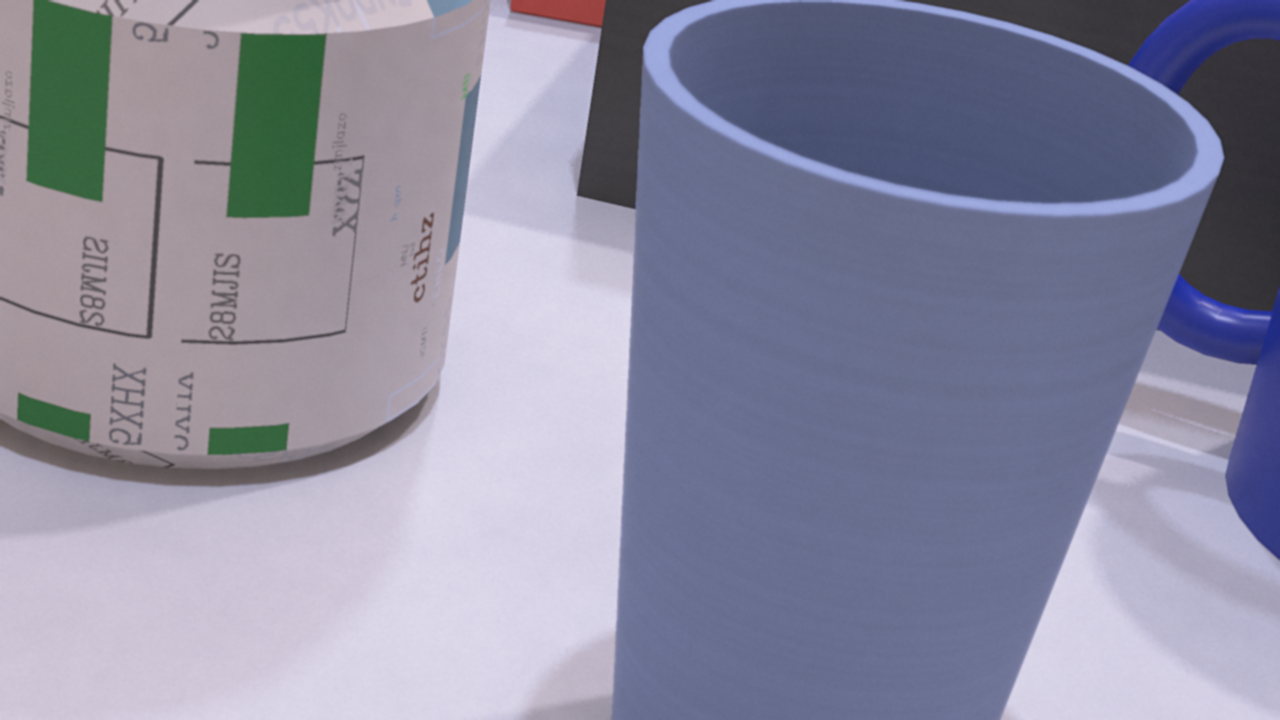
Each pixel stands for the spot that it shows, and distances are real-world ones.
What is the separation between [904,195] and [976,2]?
22.0cm

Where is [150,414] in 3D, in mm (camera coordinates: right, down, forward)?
(-75, 8, 372)

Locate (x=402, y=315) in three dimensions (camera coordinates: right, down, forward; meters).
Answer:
(-0.038, -0.007, 0.386)

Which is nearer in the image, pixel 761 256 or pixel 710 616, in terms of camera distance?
pixel 761 256

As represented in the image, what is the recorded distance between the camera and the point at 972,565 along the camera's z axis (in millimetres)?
287

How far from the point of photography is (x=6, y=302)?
14.56 inches

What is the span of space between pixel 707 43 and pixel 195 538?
117 millimetres

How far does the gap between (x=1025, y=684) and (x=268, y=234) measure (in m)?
0.132

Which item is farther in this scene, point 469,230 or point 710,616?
point 469,230

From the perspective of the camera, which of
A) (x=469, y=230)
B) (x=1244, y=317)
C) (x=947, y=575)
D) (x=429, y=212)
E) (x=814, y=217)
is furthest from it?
(x=469, y=230)

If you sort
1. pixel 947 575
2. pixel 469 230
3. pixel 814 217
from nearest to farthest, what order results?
pixel 814 217
pixel 947 575
pixel 469 230

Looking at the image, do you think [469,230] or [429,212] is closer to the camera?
[429,212]

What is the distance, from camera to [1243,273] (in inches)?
18.87

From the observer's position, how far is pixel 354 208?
368mm

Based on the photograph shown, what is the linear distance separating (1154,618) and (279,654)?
0.140 m

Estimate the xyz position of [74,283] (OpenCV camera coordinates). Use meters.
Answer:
(-0.085, -0.011, 0.363)

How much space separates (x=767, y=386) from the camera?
0.907 feet

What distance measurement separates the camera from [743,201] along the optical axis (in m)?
0.268

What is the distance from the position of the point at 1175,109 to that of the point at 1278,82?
0.574 ft

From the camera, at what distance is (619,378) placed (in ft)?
1.424

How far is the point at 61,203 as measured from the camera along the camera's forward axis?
358 mm

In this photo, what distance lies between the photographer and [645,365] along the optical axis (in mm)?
294

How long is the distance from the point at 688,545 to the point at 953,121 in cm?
7.1
